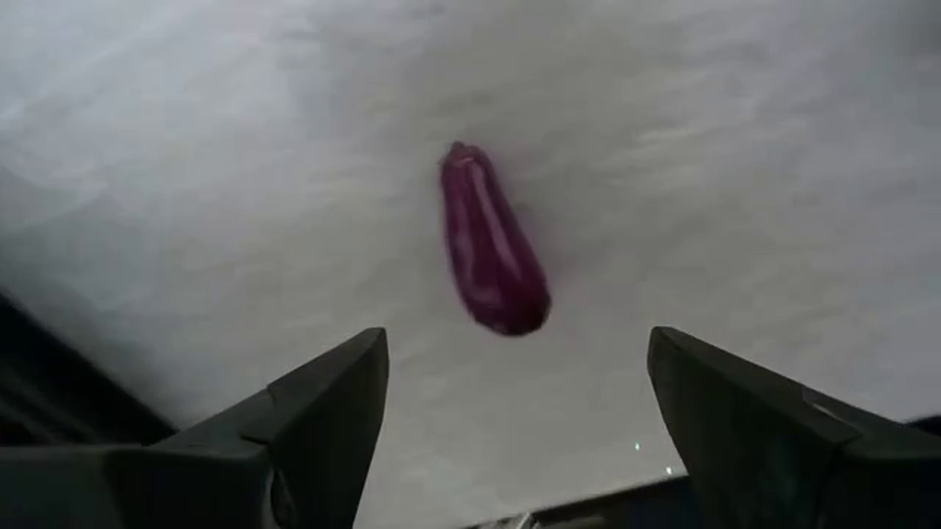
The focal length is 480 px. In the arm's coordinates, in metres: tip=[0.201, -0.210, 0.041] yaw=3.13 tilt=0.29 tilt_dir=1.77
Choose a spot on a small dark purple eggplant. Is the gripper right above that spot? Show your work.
Small dark purple eggplant: pixel (493, 257)
Going straight down, the gripper lands at: (507, 286)
Error right in the image ≈ -0.004 m
Error up in the image ≈ 0.007 m
Image right, in the arm's axes = (cos(yaw), sin(yaw)) = (cos(3.13), sin(3.13)) = (-1.000, 0.012)
Image up, in the arm's axes = (-sin(yaw), cos(yaw)) = (-0.012, -1.000)
Move = error right · image right + error up · image up = -0.004 · (-1.000, 0.012) + 0.007 · (-0.012, -1.000) = (0.004, -0.007) m
Goal = tip + move = (0.201, -0.210) + (0.004, -0.007) = (0.205, -0.217) m
Length of the move = √(0.004² + (-0.007)²) = 0.008 m
Lined up (within 0.02 m)? 0.008 < 0.02, so yes
